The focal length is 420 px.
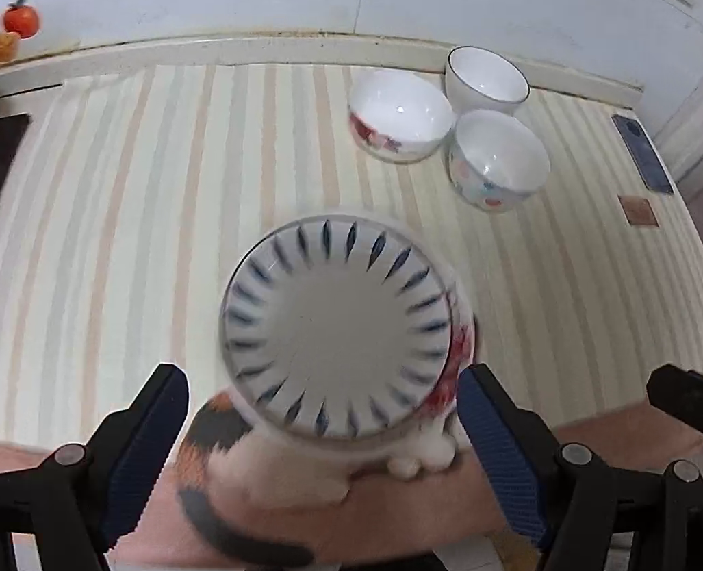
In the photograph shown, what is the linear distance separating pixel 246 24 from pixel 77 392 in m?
0.46

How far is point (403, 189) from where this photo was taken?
436mm

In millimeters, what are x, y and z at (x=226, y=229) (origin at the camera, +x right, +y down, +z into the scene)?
(-119, -52, 385)

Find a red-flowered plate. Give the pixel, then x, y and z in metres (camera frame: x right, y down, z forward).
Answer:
(461, 344), at (0.092, 0.049, 0.341)

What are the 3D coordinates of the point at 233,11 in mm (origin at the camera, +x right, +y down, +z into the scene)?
(-139, -330, 417)

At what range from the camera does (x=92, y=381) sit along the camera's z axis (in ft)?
1.01

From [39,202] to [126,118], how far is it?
0.14 m

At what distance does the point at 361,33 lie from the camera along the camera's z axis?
472mm

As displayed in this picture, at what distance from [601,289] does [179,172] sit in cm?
48.8

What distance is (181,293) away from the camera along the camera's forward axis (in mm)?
353

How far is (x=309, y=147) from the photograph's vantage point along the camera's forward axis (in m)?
0.44

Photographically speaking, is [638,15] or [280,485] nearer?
[280,485]

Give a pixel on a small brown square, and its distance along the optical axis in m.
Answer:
(637, 210), 0.491 m

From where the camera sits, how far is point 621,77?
0.55m

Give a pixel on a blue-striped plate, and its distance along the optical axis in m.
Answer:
[341,330], 0.345 m

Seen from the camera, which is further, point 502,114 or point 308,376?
point 502,114

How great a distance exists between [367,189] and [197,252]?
184mm

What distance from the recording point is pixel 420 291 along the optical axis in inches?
13.95

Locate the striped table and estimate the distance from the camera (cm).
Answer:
(153, 213), 37.8 cm

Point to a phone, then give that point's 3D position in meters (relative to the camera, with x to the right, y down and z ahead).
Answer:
[643, 152], at (0.483, -0.203, 0.542)

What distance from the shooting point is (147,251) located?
1.189 feet
